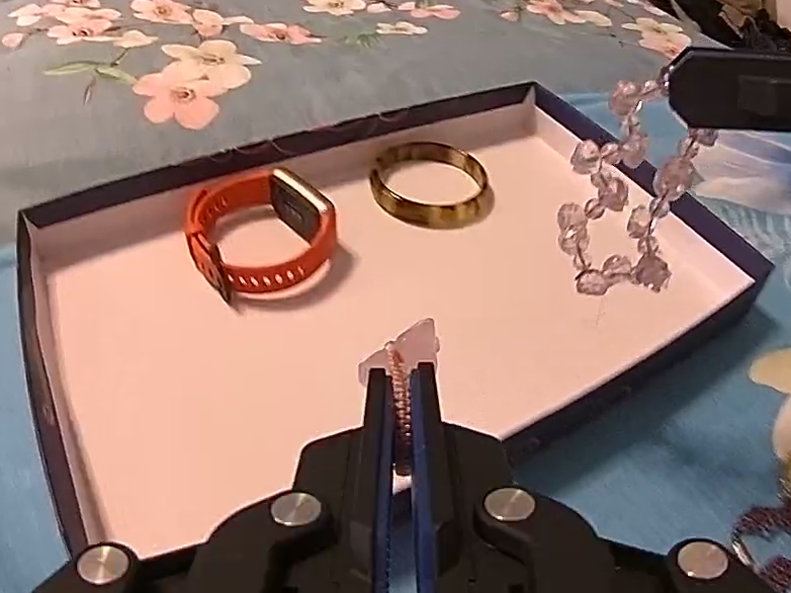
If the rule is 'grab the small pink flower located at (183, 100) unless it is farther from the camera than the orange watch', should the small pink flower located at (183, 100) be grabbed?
No
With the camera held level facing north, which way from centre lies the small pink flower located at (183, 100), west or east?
West
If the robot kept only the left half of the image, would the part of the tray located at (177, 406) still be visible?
Yes
